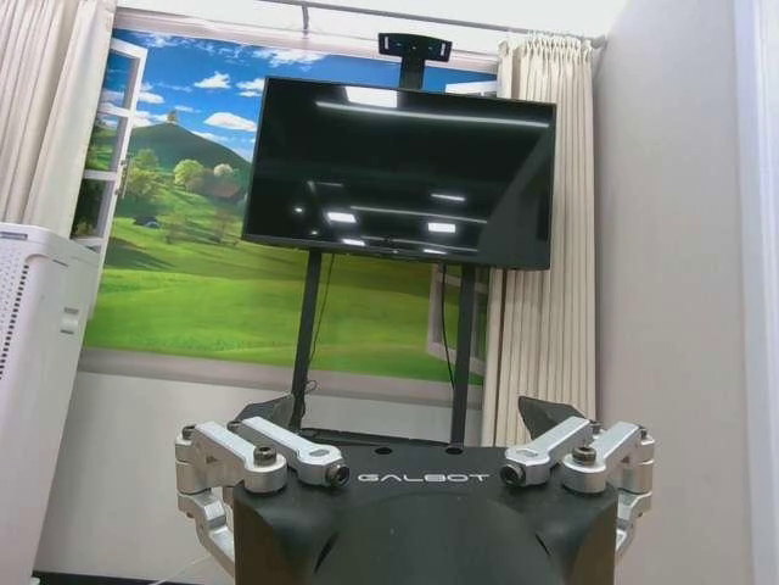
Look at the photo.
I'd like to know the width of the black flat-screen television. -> It's about 22.2 inches across.
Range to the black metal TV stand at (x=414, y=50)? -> About 65.5 inches from the camera.
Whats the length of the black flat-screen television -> Around 37.2 inches long.
